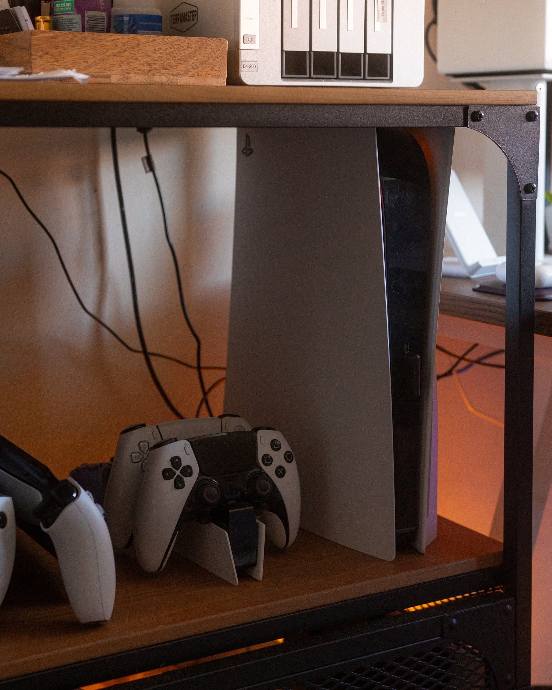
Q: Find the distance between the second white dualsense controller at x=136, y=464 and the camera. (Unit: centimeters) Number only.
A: 103.0
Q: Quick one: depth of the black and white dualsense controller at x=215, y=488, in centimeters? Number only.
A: 99.4
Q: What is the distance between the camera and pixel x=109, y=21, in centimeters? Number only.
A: 100.7
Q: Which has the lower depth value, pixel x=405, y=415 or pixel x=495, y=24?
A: pixel x=405, y=415
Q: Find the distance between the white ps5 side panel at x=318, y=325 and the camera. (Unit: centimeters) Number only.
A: 107.8
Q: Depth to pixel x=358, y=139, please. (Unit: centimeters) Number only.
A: 101.7
